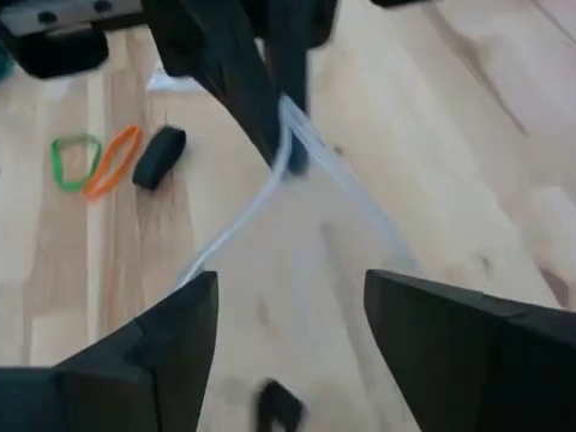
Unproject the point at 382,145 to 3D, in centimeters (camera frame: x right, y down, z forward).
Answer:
(7.5, -5.7, 32.2)

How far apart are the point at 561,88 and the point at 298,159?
0.319m

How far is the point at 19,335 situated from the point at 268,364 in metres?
0.187

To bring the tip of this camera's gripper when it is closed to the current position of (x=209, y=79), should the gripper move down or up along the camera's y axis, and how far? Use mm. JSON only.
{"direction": "up", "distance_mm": 73}

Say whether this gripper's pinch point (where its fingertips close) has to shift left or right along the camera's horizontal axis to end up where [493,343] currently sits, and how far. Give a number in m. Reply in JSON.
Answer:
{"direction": "right", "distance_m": 0.032}

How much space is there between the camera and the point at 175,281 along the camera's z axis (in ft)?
0.920

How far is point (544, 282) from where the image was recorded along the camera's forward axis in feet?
0.862

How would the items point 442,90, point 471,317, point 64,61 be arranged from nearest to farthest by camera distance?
point 471,317, point 64,61, point 442,90

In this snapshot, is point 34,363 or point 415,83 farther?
point 415,83

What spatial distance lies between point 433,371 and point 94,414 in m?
0.056

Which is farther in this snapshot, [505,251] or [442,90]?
[442,90]

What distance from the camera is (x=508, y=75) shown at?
0.345 m

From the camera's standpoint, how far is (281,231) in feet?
0.960

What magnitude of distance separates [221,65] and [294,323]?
180 millimetres

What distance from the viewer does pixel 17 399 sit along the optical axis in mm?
34

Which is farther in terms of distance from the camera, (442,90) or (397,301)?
(442,90)

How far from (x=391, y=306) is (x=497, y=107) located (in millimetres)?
302

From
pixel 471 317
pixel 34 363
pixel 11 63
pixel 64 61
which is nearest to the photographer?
pixel 471 317

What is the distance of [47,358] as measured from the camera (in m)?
0.260

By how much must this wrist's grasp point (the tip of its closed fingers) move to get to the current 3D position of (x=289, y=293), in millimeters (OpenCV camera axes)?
(0, 35, 161)

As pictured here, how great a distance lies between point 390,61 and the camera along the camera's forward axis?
0.364 meters

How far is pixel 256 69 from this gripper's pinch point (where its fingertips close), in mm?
65

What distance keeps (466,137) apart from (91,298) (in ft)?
1.035

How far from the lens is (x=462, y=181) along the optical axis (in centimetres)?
30.1

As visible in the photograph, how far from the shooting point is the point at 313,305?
0.265m

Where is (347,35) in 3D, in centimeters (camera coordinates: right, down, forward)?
(5.7, -17.6, 38.5)

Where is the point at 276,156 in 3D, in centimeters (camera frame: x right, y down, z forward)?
(-0.4, -1.8, 12.0)
